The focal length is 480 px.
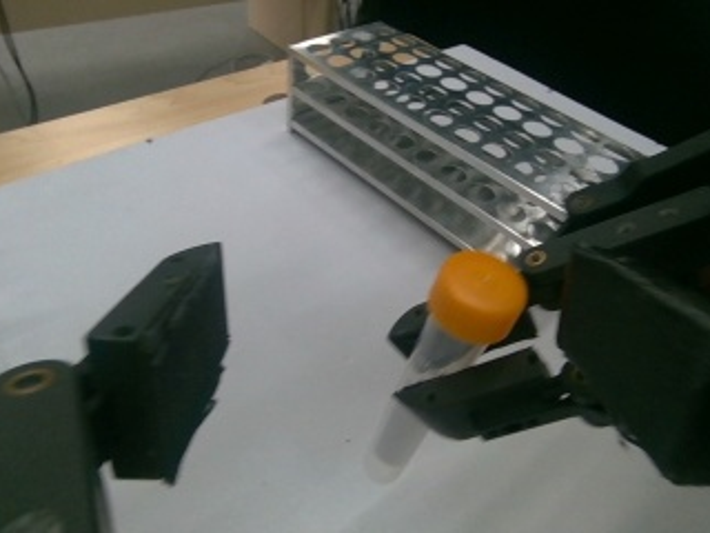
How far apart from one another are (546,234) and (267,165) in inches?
8.30

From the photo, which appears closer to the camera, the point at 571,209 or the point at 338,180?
the point at 571,209

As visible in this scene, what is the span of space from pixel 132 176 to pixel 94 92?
164.0 cm

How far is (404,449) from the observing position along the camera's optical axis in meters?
0.152

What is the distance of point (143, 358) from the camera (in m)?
0.065

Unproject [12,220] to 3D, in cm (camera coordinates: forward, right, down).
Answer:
(30.4, -22.1, -2.9)

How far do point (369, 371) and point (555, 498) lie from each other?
0.107 m

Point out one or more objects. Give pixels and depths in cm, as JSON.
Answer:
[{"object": "held tube", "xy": [478, 294], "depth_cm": 11.0}]

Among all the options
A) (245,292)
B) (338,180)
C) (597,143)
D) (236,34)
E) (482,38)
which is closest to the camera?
(245,292)

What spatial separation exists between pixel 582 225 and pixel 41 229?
0.312 meters

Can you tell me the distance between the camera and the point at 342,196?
0.360 metres

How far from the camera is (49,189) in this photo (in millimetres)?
327

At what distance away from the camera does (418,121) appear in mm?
304

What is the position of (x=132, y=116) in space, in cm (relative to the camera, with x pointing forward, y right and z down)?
(43.6, -20.5, -13.8)

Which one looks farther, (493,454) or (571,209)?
(493,454)

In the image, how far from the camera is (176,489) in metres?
0.209

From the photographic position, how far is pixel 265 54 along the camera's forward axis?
2.042 meters

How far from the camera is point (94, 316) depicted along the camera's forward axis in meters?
0.263
